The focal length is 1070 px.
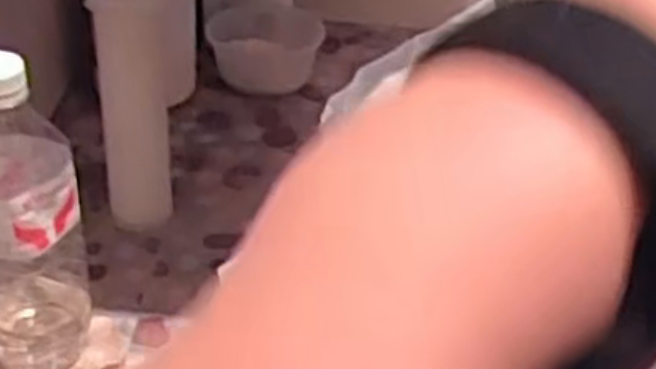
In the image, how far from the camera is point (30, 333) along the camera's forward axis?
0.744 m

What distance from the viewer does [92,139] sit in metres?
1.007

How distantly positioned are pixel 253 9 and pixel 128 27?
33.7 centimetres

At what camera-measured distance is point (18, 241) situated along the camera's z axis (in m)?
0.656

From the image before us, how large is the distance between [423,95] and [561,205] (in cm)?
3.3

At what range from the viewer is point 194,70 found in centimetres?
117.3

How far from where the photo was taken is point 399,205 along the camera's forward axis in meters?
0.171

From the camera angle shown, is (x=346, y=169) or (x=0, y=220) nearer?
(x=346, y=169)

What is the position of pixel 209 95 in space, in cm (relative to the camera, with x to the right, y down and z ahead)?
(-12.0, -9.0, 108.7)

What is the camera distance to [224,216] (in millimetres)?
911

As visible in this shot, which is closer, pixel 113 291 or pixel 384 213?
pixel 384 213

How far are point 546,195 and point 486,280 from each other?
16 mm

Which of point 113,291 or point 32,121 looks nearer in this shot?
point 32,121

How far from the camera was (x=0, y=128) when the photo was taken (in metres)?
0.676

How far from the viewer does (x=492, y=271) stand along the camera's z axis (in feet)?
0.536

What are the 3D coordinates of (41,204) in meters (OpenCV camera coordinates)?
(-0.176, 0.012, 0.658)

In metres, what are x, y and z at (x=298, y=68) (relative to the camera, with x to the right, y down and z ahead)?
(-0.030, -0.118, 1.094)

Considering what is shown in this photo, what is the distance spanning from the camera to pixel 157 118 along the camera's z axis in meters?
0.878

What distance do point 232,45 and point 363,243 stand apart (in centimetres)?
93.2

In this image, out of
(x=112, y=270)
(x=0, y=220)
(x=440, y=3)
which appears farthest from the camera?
(x=440, y=3)

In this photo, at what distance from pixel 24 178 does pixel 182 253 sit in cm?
20.8

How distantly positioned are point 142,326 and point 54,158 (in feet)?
0.538

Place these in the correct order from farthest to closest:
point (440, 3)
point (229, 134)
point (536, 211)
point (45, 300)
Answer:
point (440, 3), point (229, 134), point (45, 300), point (536, 211)
